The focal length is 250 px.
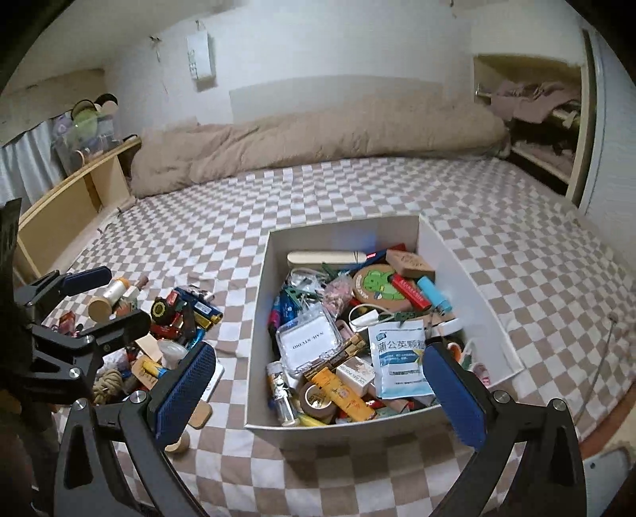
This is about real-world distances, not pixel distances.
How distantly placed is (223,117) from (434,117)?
1.07 m

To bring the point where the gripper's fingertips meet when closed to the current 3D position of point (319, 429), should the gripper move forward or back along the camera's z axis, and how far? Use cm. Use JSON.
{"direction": "forward", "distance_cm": 3.6}

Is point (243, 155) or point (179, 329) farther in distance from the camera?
point (243, 155)

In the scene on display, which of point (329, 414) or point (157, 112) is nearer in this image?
point (329, 414)

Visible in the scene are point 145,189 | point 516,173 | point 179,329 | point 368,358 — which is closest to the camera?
point 368,358

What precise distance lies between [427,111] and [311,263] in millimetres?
1048

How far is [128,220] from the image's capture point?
0.79 m

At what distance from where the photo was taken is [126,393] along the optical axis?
27.2cm

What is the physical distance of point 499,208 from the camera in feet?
1.93

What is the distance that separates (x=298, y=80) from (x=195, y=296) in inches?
45.71

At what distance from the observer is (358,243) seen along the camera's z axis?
1.390 ft

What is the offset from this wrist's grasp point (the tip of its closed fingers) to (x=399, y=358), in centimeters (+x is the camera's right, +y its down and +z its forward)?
(8.2, 5.2, 10.8)

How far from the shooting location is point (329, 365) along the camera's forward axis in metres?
0.26

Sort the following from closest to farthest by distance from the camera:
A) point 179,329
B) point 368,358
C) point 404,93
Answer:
point 368,358 → point 179,329 → point 404,93

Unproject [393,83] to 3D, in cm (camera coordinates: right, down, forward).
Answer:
(39.2, -101.2, 97.6)

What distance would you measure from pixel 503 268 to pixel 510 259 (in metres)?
0.05

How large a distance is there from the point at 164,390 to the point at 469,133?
1.24 m

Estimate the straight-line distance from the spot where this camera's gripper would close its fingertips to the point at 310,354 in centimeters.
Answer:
15.1

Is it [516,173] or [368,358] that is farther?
[516,173]

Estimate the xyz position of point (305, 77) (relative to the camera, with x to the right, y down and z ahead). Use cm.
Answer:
(-7.5, -99.8, 95.7)

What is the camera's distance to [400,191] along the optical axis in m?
0.70

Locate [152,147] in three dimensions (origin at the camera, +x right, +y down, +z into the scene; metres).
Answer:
(-0.841, -0.632, 0.894)

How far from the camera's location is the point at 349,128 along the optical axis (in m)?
0.89

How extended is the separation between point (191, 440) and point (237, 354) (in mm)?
155

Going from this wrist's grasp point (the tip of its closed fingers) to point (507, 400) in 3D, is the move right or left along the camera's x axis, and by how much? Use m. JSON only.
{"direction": "right", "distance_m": 0.064}

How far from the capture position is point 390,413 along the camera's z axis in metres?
0.22

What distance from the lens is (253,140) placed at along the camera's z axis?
95.9 cm
